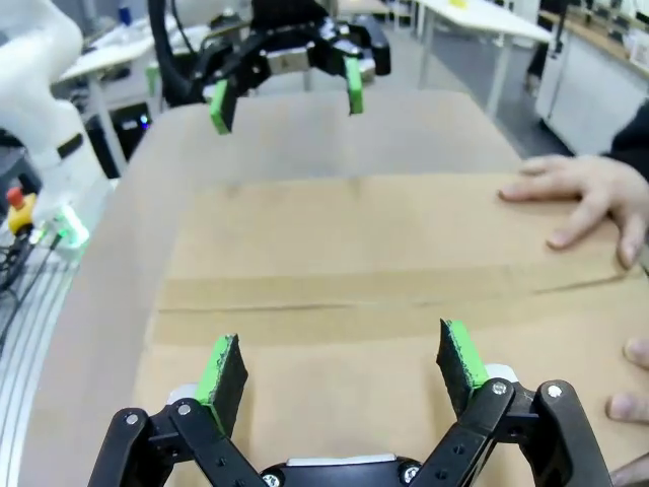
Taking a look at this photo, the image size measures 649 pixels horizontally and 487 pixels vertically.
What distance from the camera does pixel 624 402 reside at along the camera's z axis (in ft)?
0.45

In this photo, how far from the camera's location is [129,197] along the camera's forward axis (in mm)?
452

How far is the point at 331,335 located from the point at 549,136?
2.63 meters

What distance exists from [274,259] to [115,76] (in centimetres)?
363.5

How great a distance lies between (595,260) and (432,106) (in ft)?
1.56

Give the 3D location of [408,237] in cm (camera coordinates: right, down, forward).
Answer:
(5.3, -0.9, 23.4)

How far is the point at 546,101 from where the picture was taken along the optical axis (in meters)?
2.09

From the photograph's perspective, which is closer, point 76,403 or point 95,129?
point 76,403

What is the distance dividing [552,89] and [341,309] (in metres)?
2.57

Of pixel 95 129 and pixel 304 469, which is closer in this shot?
pixel 304 469

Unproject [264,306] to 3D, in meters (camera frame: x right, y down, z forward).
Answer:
(-0.034, 0.031, 0.202)

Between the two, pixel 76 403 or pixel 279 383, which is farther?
pixel 76 403

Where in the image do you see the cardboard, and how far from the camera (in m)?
[355, 264], 0.221 m

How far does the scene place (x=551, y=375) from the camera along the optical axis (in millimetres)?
161

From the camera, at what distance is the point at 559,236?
0.22 metres

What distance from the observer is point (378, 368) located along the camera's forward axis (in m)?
0.17

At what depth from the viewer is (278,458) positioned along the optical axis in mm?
144

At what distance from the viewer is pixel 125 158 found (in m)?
1.64
